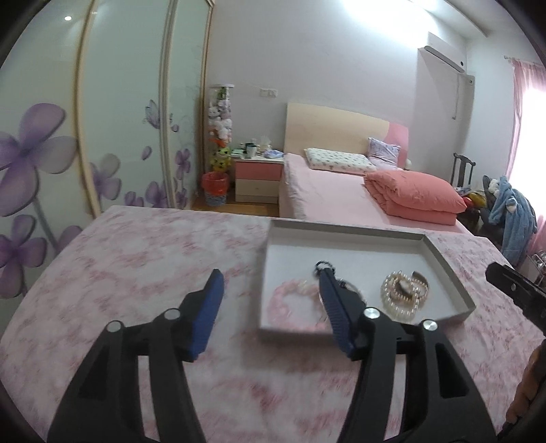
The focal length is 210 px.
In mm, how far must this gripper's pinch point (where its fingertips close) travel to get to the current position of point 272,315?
114

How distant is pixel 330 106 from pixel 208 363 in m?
2.34

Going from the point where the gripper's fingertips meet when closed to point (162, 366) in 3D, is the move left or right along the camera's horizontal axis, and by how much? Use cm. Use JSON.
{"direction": "left", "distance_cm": 3.4}

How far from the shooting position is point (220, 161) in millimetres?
2009

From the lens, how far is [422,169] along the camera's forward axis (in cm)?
223.0

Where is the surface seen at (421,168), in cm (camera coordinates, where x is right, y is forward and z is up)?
(200.7, 222.1, 72.8)

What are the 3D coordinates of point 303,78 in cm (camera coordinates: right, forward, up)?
(32.0, 178.5, 149.1)

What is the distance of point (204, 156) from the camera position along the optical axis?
2.12m

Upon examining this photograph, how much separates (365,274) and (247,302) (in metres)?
0.19

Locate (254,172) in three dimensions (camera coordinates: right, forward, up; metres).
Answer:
(-0.173, 1.953, 0.470)

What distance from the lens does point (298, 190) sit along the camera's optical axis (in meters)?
1.36

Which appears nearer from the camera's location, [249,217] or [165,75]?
[249,217]

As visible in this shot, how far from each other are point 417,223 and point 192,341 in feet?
4.77

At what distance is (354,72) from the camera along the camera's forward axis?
1.71 m

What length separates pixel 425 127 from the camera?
1951 mm

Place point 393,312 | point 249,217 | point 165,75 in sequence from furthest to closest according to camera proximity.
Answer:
point 165,75, point 249,217, point 393,312

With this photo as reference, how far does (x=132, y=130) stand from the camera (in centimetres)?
89.4

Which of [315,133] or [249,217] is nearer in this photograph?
[249,217]

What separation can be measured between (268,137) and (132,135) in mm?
1474

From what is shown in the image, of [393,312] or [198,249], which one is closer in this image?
[393,312]

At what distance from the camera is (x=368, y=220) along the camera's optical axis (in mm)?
1109

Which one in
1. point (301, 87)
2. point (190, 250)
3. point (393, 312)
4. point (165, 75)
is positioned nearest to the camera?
point (393, 312)

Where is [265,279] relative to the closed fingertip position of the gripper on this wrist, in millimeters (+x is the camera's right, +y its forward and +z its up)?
(-9, 139, -40)

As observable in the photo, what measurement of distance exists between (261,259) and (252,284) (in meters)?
0.05

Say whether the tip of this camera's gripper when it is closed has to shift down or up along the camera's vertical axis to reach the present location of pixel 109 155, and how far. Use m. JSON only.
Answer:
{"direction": "up", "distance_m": 0.358}

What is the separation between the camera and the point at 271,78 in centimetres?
179.2

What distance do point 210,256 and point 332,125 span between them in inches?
83.25
